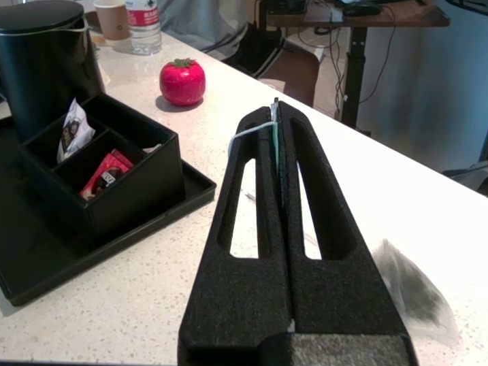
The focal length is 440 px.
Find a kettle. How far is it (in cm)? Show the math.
Position in the image: (34, 47)
Edge pixels: (22, 4), (53, 121)
Apparent span = sqrt((53 - 22)**2 + (121 - 4)**2) = 121 px
True span ~ 15.9 cm
Depth = focal length * true span / apparent span = 440 * 15.9 / 121 = 57.8 cm
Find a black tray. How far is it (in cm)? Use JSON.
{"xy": [40, 252], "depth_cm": 46.2}
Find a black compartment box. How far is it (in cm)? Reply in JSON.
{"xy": [149, 188], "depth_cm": 47.8}
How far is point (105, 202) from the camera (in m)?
0.440
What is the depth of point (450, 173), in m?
1.559
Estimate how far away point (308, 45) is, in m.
1.720
